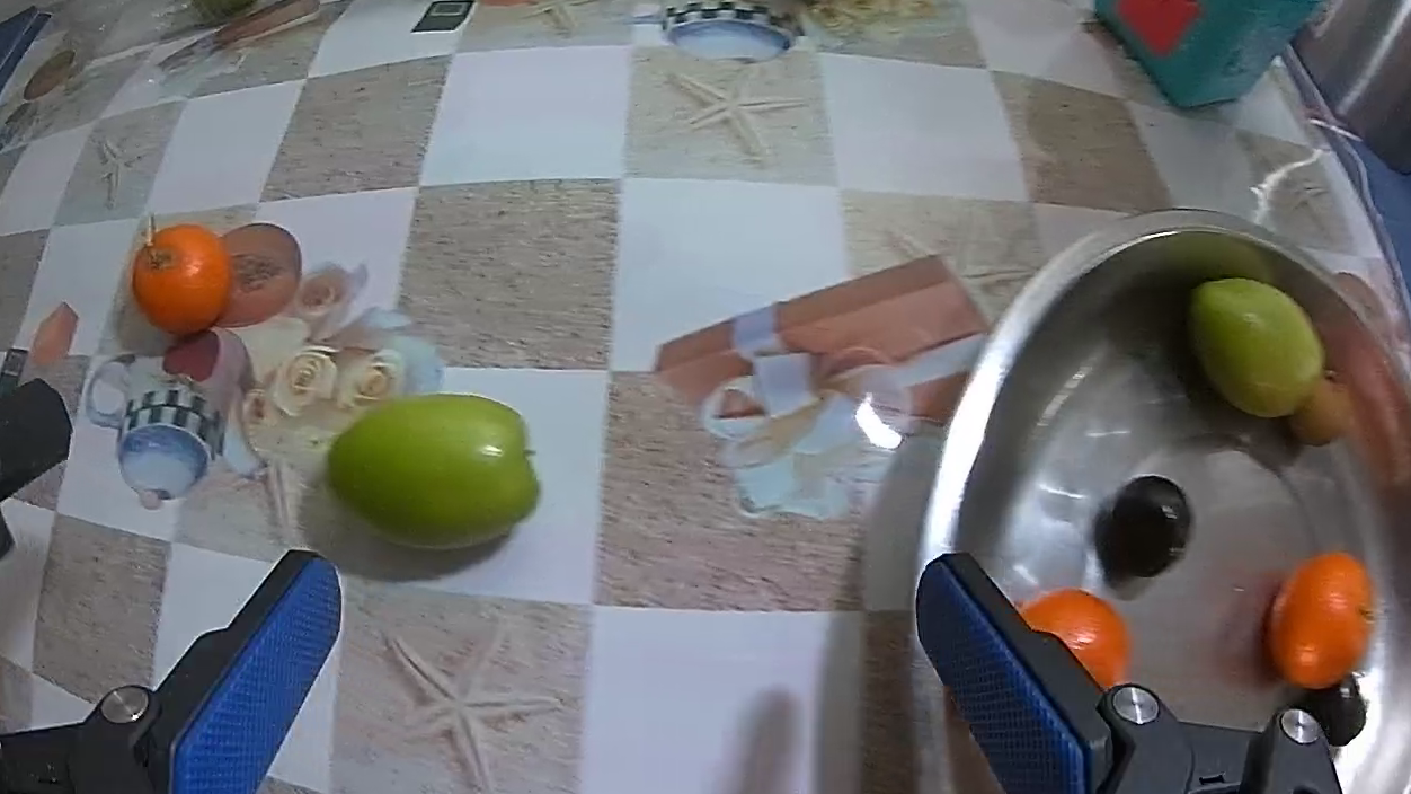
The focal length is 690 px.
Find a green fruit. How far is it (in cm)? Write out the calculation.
Location: (429, 468)
Edge pixels: (422, 395), (441, 547)
Size in pixels = √((441 - 422)² + (547 - 395)²) = 153 px
Real size ≈ 3.6 cm
Distance from the camera = focal length · real size / size in pixels = 690 · 3.6 / 153 = 16.2 cm
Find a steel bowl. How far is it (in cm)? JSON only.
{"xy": [1086, 391], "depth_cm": 16.6}
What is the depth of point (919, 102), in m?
0.214
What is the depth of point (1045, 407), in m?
0.162
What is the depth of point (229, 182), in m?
0.232
